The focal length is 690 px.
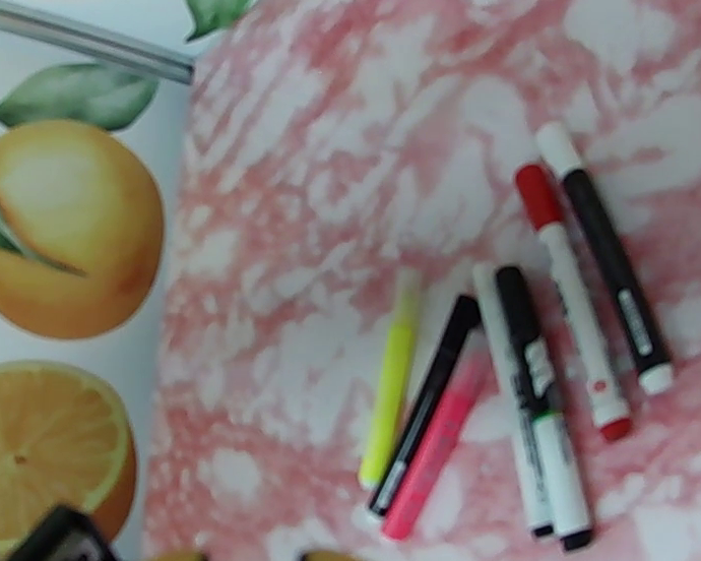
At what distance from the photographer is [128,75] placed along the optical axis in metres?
0.848

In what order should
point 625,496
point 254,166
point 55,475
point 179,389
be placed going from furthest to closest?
1. point 55,475
2. point 179,389
3. point 254,166
4. point 625,496

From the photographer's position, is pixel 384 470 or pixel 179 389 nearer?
pixel 384 470

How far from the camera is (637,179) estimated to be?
0.961 feet

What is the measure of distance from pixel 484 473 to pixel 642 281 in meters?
0.128

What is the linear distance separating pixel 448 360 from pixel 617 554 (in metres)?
0.143

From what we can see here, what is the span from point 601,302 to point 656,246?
37 mm

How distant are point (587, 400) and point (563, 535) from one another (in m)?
0.062

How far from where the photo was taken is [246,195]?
630mm

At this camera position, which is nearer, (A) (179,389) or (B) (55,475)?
(A) (179,389)

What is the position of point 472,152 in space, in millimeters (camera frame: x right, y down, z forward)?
(73, -74, 390)

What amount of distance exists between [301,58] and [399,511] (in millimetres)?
401

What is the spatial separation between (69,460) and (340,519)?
0.457 metres

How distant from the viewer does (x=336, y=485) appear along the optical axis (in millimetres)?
436

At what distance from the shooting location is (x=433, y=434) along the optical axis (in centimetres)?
35.9

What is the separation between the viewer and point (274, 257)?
1.845ft

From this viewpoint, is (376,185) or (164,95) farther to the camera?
(164,95)

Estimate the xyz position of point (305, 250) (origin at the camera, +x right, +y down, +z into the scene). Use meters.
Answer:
(-0.035, -0.023, 0.523)

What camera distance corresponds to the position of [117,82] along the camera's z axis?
83.7 centimetres

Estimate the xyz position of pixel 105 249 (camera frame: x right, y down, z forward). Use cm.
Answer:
(-30.1, -3.8, 80.2)

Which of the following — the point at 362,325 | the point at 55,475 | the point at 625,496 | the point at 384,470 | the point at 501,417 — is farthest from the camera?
the point at 55,475

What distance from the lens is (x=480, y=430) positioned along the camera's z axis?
0.348 metres

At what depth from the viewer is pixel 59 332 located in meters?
0.755
